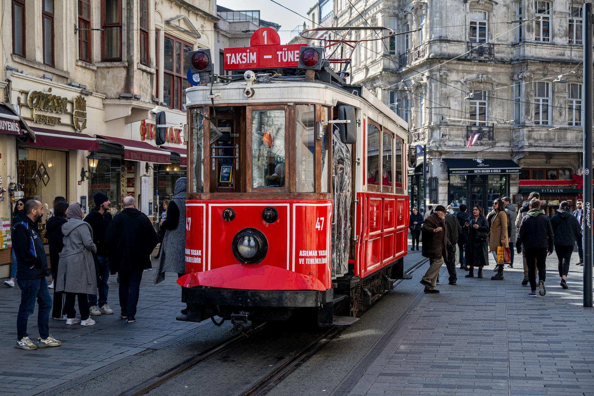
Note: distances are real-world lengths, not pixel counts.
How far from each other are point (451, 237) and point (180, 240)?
24.5ft

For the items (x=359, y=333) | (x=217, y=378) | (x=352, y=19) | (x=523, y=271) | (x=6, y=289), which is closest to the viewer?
(x=217, y=378)

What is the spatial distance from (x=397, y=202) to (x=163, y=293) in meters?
4.63

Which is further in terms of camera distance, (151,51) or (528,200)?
(151,51)

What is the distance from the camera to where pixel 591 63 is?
31.6 ft

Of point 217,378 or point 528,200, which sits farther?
point 528,200

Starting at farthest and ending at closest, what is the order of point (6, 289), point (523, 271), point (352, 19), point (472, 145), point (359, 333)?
point (352, 19) → point (472, 145) → point (523, 271) → point (6, 289) → point (359, 333)

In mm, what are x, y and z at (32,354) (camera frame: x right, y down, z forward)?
(-2946, 1741, 7082)

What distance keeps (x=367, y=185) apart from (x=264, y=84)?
2.32 m

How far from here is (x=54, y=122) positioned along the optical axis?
14570 mm

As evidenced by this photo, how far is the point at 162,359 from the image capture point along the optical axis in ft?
22.9

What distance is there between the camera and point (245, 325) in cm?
782

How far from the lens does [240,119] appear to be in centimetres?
747

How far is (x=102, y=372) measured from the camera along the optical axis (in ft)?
21.0

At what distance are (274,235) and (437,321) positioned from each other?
139 inches

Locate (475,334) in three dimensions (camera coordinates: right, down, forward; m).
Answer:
(2.34, 1.79, 8.34)

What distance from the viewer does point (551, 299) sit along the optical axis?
11242 mm

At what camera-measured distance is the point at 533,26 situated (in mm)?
32375

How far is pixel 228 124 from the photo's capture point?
7.49 meters

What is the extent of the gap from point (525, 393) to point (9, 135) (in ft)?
37.5

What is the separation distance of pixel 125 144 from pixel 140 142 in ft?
4.40

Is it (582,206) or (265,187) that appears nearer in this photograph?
(265,187)

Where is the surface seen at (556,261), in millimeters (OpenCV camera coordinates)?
(7618, 1860, 18703)
